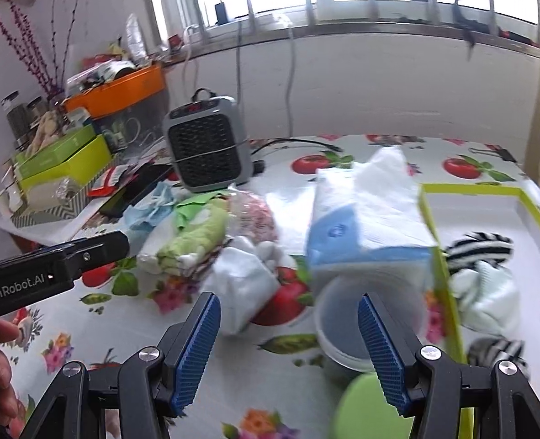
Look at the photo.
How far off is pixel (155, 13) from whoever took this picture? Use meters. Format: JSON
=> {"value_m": 0.570}
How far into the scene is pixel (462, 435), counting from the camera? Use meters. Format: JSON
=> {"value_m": 0.099}
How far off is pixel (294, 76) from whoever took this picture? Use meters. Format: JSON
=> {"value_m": 0.588}
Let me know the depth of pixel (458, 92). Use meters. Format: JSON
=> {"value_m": 0.470}
